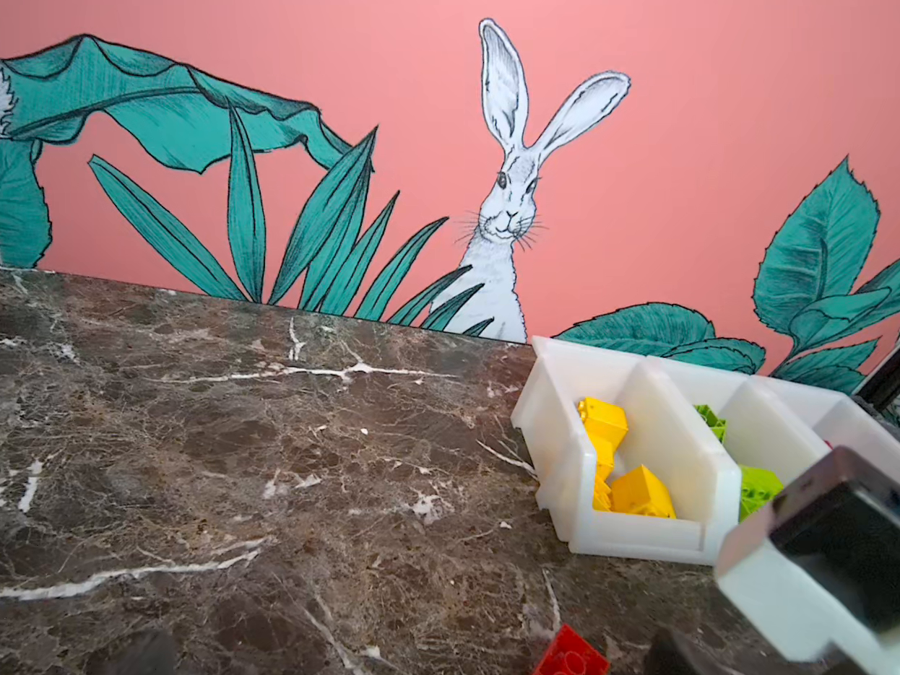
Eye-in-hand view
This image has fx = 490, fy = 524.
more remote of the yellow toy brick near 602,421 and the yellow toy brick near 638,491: yellow toy brick near 602,421
